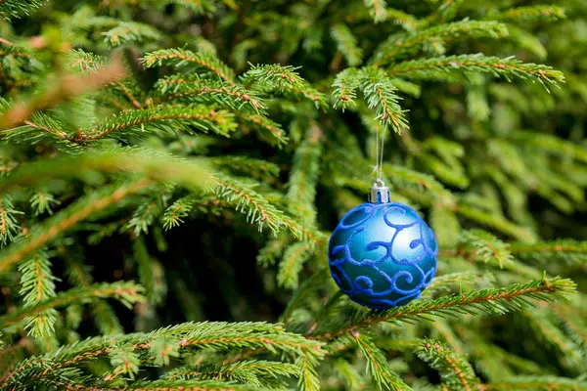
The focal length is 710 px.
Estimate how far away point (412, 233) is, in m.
0.392
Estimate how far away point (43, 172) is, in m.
0.275
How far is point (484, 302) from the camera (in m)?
0.386
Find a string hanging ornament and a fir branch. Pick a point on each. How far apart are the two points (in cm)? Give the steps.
String hanging ornament: at (383, 249), depth ≈ 38.6 cm
Fir branch: at (461, 305), depth ≈ 39.1 cm
Difference across the image ≈ 5.4 cm
Depth difference = 39.1 - 38.6 = 0.5 cm
Total distance = √(difference across the image² + depth difference²) = √(5.4² + 0.5²) = 5.4 cm
